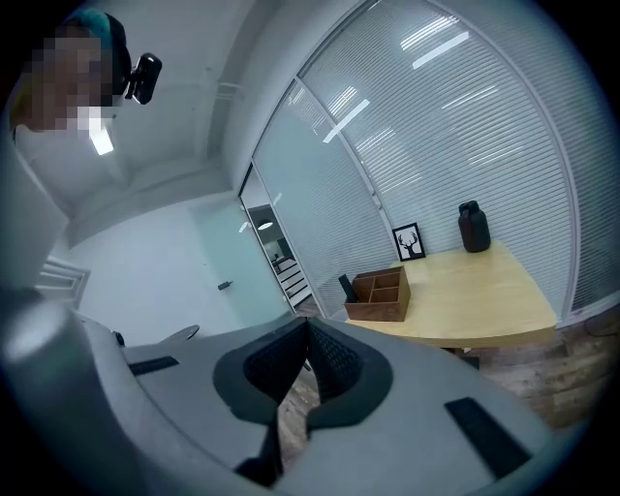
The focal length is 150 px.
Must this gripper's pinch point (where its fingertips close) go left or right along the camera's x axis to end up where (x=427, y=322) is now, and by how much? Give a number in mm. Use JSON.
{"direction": "right", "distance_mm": 343}

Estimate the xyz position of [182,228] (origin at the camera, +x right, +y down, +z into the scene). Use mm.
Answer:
(-1996, -279, 1841)

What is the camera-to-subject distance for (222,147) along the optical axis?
7.101ft

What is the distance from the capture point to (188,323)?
1623 mm

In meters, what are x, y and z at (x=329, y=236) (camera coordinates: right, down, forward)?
(0.166, -0.081, 1.268)

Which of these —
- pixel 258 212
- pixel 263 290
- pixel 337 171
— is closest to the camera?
pixel 337 171

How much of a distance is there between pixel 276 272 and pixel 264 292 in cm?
46.0

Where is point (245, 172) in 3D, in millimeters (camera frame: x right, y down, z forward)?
(-940, -1055, 1878)

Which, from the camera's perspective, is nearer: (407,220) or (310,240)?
(407,220)

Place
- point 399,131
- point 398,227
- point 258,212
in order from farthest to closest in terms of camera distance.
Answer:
point 258,212 → point 398,227 → point 399,131

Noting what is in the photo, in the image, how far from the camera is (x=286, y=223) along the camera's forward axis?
1.658 meters

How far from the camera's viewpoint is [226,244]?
216.9cm

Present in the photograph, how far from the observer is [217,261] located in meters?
2.047

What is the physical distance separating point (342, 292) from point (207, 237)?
2121 millimetres

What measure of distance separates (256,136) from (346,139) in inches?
45.84

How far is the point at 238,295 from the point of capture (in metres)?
2.108

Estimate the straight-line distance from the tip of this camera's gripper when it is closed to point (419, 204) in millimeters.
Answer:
886

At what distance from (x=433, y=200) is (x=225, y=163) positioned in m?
3.074

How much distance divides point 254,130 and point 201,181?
1.488 meters

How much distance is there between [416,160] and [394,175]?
14.7 centimetres

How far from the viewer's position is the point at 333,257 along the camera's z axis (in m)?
1.325

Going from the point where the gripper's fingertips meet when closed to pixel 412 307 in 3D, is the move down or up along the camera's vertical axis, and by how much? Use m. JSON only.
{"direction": "down", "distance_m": 0.157}

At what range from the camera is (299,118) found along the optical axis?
3.212 feet

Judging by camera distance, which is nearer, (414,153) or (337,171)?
(414,153)

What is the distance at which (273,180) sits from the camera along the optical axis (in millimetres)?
1521

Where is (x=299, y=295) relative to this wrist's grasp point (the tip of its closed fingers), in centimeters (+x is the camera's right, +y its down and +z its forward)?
(-22.8, 101.5, 291.8)
